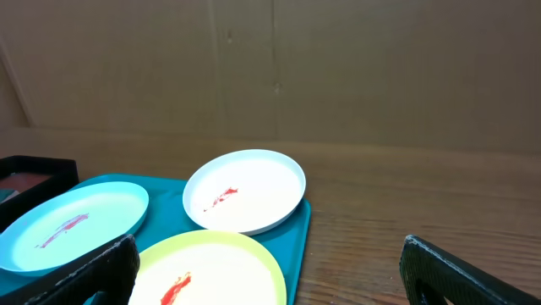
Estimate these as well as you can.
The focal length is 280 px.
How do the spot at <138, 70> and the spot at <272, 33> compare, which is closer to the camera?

The spot at <272, 33>.

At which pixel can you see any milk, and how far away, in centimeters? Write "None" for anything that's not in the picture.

None

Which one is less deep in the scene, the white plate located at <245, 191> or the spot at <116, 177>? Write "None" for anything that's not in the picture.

The white plate located at <245, 191>.

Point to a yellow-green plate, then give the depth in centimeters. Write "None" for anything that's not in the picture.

<211, 271>, 30.8 centimeters

